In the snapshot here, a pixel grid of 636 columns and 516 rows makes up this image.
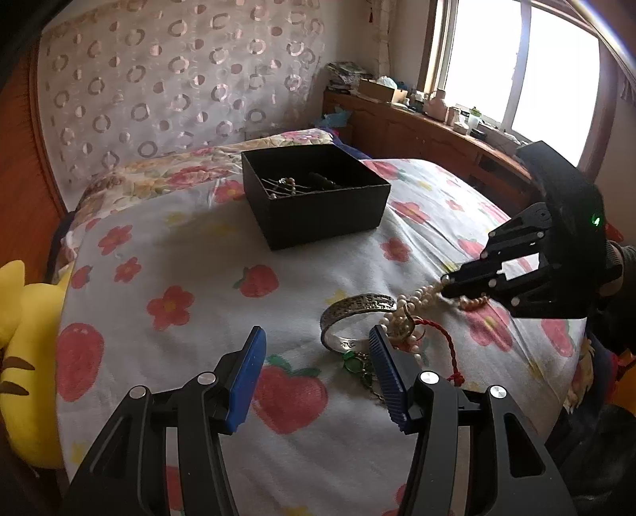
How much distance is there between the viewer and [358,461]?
114 millimetres

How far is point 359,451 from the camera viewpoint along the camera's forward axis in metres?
0.119

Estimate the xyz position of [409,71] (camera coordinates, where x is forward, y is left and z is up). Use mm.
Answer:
(1462, -782, 1697)

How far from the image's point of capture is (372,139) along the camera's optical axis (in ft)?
5.482

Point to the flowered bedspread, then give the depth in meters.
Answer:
(199, 246), 0.228 meters

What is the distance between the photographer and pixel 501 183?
100.0cm

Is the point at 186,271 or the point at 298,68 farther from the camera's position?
the point at 298,68

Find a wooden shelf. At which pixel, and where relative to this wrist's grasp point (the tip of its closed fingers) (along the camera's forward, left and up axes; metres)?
(437, 131), offset (1.073, -0.744, 0.893)

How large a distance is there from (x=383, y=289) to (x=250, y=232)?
5.75 inches

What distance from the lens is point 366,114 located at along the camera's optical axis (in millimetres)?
1609

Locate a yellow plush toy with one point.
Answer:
[24, 357]

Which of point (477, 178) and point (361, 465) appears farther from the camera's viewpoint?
point (477, 178)

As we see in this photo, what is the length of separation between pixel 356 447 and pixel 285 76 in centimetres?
226.7

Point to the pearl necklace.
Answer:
[417, 298]

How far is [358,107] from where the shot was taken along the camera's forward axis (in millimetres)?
1635

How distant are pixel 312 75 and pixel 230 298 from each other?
2278mm

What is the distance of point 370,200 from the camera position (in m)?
0.236

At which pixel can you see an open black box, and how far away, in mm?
(318,199), 209 mm

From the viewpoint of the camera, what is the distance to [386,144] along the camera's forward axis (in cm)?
158.7

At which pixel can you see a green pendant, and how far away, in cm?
(353, 361), 16.0 cm

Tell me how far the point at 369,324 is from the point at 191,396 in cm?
14.7

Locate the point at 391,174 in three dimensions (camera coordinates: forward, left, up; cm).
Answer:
(39.5, -13.0, 16.9)

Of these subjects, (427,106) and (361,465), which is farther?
(427,106)
